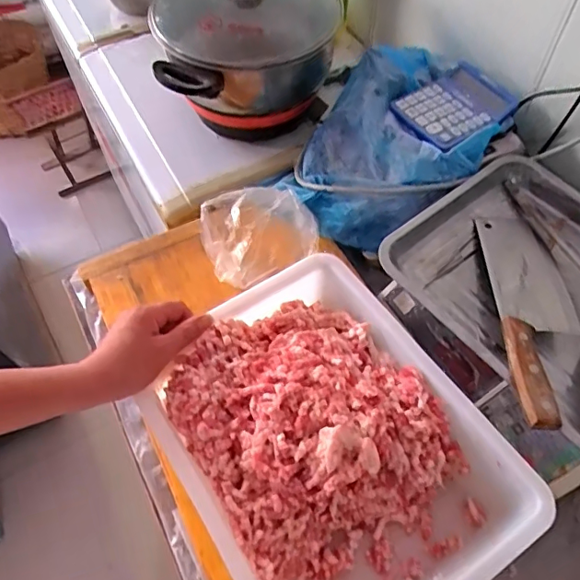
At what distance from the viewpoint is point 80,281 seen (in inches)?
30.86

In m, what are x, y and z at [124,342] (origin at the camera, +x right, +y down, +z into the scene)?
(-0.168, 0.054, 0.522)

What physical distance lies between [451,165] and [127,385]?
50.8 centimetres

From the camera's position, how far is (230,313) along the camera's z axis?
23.52 inches

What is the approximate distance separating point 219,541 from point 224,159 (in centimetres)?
114.3

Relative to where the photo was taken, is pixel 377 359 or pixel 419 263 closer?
pixel 377 359

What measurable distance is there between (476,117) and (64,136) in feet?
5.205

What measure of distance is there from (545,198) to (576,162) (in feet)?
0.204

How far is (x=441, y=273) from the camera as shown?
0.674 meters

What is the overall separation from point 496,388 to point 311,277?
268mm

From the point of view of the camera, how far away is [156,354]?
53.3 cm

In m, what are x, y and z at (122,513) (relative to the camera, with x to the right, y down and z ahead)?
(-0.469, 0.627, 1.444)

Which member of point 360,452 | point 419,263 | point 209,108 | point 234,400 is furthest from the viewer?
point 209,108

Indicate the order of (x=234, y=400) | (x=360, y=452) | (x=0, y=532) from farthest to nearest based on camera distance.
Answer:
(x=0, y=532) > (x=234, y=400) > (x=360, y=452)

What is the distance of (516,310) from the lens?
0.640 meters

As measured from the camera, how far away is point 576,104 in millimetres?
682

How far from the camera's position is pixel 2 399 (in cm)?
44.8

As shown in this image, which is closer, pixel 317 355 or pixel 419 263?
pixel 317 355

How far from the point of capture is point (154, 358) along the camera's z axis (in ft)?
1.744

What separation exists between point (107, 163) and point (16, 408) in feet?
5.755

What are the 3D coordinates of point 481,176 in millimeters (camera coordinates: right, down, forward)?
(268, -159, 719)

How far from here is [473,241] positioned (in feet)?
2.290

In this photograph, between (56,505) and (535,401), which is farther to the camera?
(56,505)
